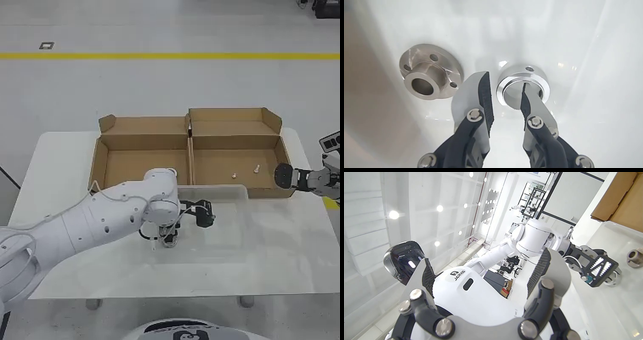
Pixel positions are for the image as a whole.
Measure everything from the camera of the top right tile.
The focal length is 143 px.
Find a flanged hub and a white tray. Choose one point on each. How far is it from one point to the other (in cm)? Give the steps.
Flanged hub: pixel (430, 75), depth ≈ 11.0 cm
White tray: pixel (588, 17), depth ≈ 10.1 cm
Gap across the image ≈ 12.6 cm
Depth gap = 11.0 - 10.1 = 0.9 cm
Distance = √(gap across the image² + depth gap²) = √(12.6² + 0.9²) = 12.6 cm
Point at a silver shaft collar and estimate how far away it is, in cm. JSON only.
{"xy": [522, 69], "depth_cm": 12.1}
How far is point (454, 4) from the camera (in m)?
0.097
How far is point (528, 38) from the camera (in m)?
0.112
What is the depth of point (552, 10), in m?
0.099
